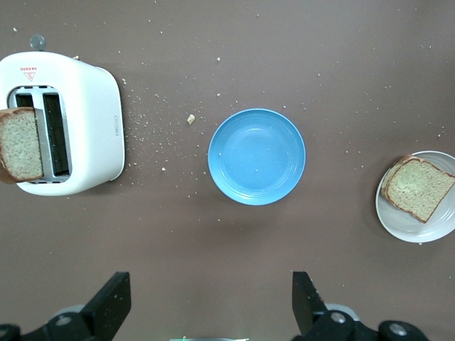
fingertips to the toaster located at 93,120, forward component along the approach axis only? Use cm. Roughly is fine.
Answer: 30 cm along the approach axis.
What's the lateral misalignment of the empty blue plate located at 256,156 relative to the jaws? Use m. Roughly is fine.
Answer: My estimate is 0.06 m to the right.
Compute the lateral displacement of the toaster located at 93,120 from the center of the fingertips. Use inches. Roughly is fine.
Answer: 8 in to the left, more or less.
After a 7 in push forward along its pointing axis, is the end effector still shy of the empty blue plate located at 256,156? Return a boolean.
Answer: true
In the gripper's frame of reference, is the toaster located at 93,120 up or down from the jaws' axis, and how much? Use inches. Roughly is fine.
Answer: Shift 5 in up.
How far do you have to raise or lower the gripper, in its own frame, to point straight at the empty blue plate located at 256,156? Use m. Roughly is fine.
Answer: It's 0.06 m up.
